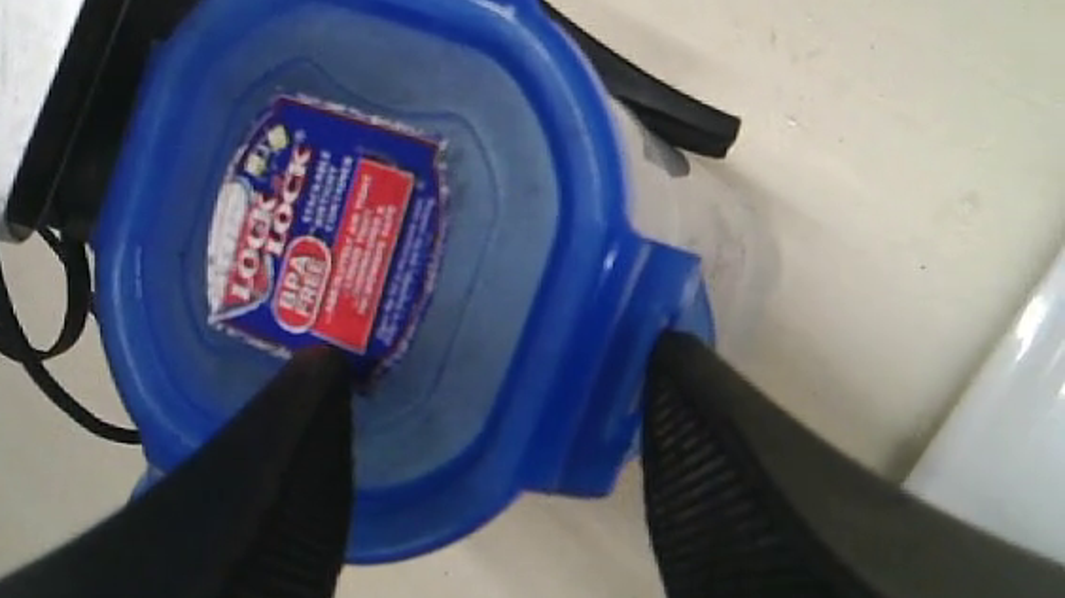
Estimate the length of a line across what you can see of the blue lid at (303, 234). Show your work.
Physical size ≈ 7.6 cm
Opposite edges: (100, 298), (616, 138)
Size in pixels = √((616 - 100)² + (298 - 138)²) = 540 px
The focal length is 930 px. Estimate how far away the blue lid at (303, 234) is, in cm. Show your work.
Depth = focal length · physical size / size in pixels = 930 · 7.6 / 540 = 13.1 cm
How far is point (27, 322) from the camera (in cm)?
37.0
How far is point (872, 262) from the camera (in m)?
0.249
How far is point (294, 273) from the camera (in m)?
0.125
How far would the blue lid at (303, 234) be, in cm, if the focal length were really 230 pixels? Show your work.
Depth = focal length · physical size / size in pixels = 230 · 7.6 / 540 = 3.2 cm
